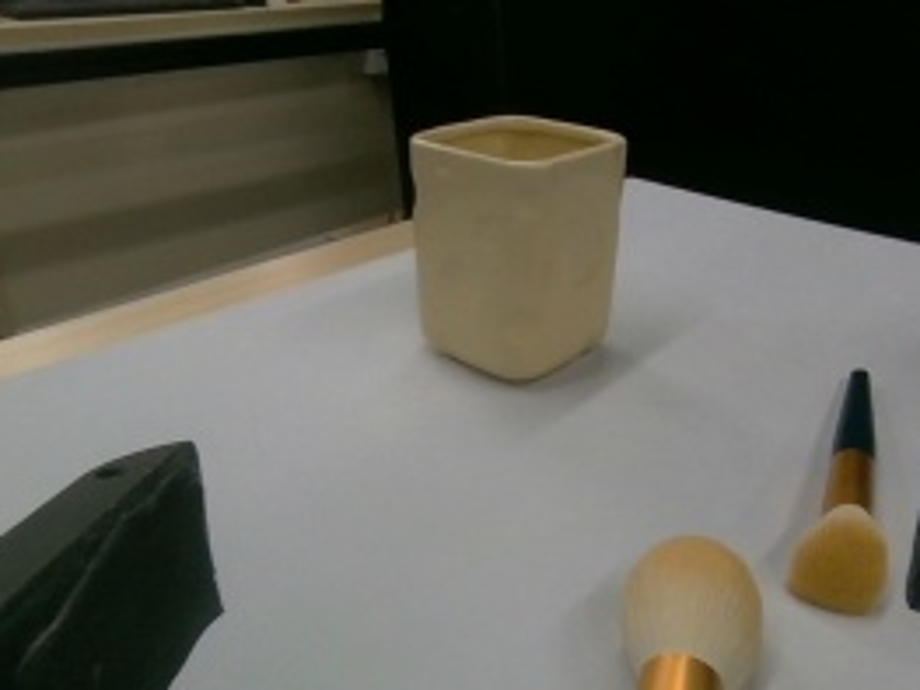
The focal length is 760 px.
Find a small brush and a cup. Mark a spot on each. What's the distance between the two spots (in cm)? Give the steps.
Small brush: at (841, 562), depth ≈ 24.8 cm
Cup: at (515, 176), depth ≈ 31.6 cm
Offset in the image plane ≈ 18.1 cm
Depth offset = 31.6 - 24.8 = 6.8 cm
Total distance = √(offset in the image plane² + depth offset²) = √(18.1² + 6.8²) = 19.3 cm
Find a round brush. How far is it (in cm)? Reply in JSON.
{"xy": [690, 586], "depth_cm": 21.2}
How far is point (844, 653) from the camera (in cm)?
23.6
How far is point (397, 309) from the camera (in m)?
0.449
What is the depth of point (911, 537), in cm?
28.3
